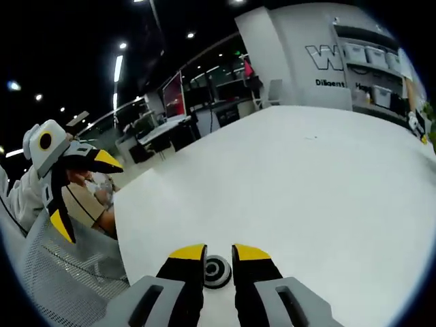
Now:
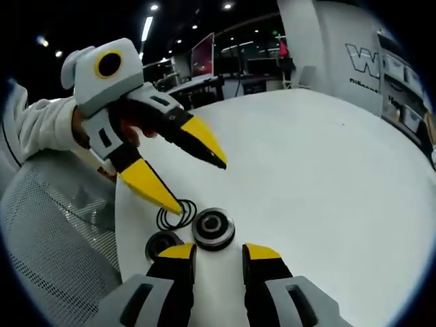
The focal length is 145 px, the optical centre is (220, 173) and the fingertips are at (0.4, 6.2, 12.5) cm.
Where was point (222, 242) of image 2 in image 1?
[221, 282]
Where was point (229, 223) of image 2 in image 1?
[225, 266]
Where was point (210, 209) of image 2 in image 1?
[208, 257]
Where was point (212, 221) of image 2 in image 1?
[211, 267]
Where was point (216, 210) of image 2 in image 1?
[213, 258]
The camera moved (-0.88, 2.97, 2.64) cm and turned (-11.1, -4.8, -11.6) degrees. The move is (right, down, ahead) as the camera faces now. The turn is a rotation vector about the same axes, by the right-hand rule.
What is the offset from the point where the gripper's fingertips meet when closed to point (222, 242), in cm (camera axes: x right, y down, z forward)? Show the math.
Same point in image 1: (221, 282)
Lens distortion: too large to triangulate
Depth by eye: about 12.1 cm
Right of the camera: about 0.2 cm
Down from the camera: about 6.3 cm
From the fingertips = (right, down, depth) - fingertips = (0.2, 6.3, 12.1) - (0.4, 6.2, 12.5) = (-0.2, 0.1, -0.4) cm
Between the fingers? yes
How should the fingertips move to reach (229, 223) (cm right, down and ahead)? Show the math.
Same point in image 1: (225, 266)
Lens distortion: too large to triangulate
Depth by eye: about 13.1 cm
Right of the camera: about 0.9 cm
Down from the camera: about 4.7 cm
From the fingertips = (right, down, depth) - fingertips = (0.9, 4.7, 13.1) - (0.4, 6.2, 12.5) = (0.5, -1.5, 0.6) cm
Between the fingers? maybe
